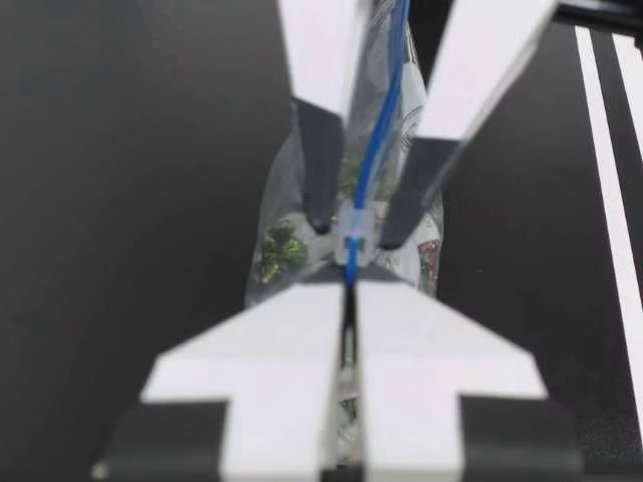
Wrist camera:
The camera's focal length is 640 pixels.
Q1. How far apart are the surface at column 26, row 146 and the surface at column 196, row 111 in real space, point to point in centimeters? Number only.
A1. 10.3

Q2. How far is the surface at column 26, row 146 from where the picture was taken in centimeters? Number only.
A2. 38.2

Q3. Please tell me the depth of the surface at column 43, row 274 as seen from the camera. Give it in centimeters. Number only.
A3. 33.0

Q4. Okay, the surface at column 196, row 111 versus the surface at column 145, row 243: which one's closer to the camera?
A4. surface at column 145, row 243

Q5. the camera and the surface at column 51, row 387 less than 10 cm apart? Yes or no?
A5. no

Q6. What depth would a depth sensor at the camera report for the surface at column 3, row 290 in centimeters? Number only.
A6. 32.3

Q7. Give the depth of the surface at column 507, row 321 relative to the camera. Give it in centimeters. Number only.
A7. 33.5

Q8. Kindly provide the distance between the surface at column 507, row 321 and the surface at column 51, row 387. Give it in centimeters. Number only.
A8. 22.5

